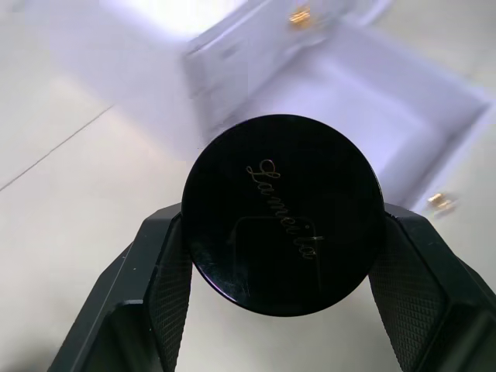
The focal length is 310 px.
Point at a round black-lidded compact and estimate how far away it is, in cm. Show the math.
Pixel: (283, 211)
Endpoints: (192, 169), (373, 260)
Apparent size = √((373 − 192)² + (260 − 169)²) = 203 px
Real size ≈ 5.0 cm
Depth = focal length × real size / apparent size = 310 × 5.0 / 203 = 7.6 cm
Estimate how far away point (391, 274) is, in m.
0.073
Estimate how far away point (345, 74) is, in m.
0.256
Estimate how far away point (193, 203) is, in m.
0.077
